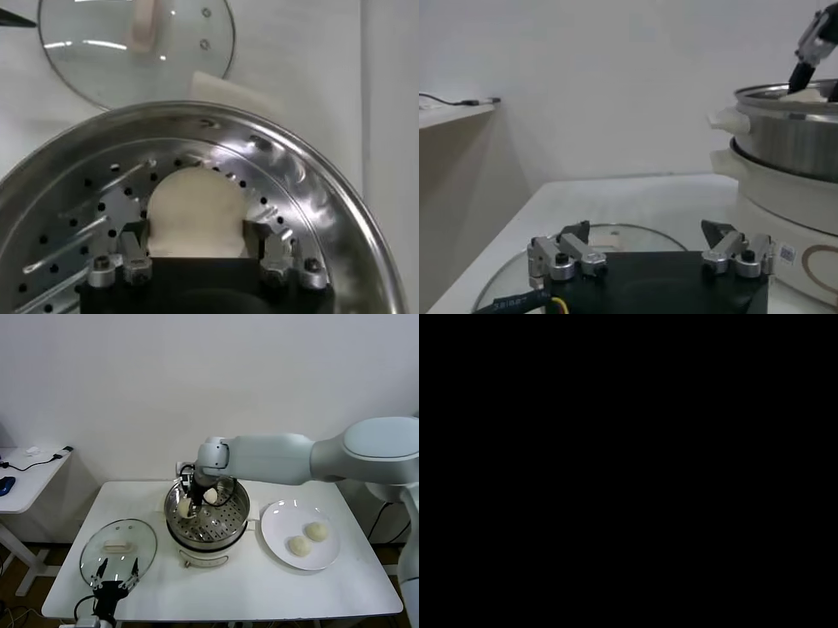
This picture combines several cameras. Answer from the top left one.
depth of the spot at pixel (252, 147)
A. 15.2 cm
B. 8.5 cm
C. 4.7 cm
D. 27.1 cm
D. 27.1 cm
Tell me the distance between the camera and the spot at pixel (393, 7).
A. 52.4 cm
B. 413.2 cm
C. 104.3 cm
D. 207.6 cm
A. 52.4 cm
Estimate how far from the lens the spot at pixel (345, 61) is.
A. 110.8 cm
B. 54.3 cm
B. 54.3 cm
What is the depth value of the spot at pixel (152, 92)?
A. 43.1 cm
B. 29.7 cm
A. 43.1 cm
